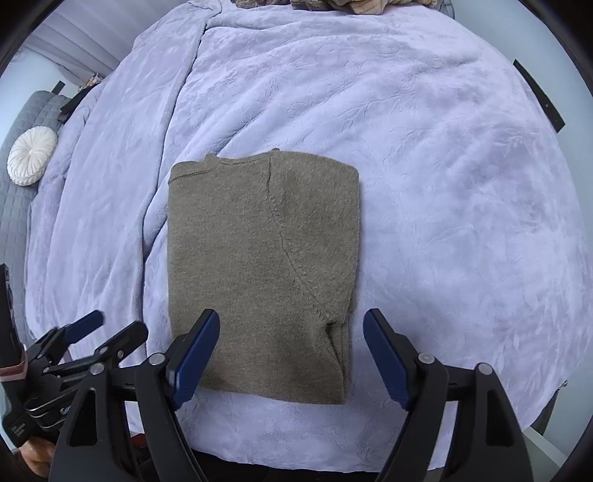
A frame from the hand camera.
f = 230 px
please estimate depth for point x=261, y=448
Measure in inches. 7.6 in
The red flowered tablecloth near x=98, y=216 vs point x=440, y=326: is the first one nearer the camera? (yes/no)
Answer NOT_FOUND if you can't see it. NOT_FOUND
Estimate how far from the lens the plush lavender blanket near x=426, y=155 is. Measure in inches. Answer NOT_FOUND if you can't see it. 8.8 in
